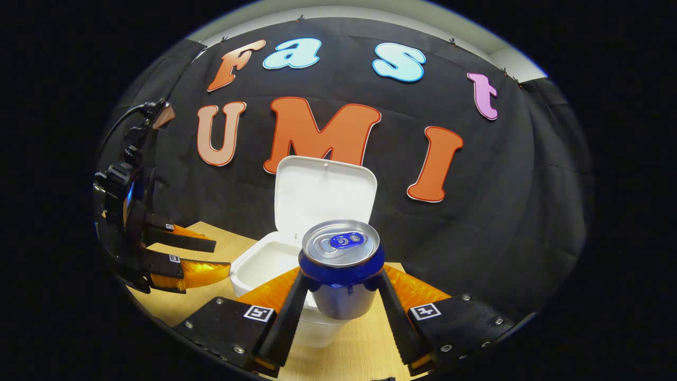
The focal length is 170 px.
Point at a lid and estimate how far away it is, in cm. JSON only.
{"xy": [325, 188], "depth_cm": 30.4}
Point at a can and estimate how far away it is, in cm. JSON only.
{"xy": [341, 255], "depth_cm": 10.4}
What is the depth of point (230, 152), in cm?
52.9
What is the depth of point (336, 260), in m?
0.10
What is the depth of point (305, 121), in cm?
46.6
